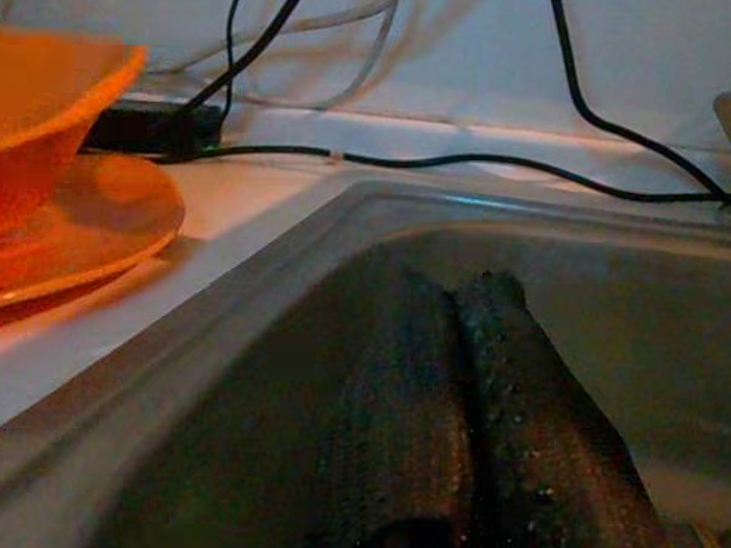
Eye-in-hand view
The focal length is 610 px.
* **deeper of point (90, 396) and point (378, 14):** Point (378, 14)
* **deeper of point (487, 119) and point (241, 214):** Point (487, 119)
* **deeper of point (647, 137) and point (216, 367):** Point (647, 137)
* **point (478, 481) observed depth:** 0.063 m
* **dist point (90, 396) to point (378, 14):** 0.343 m
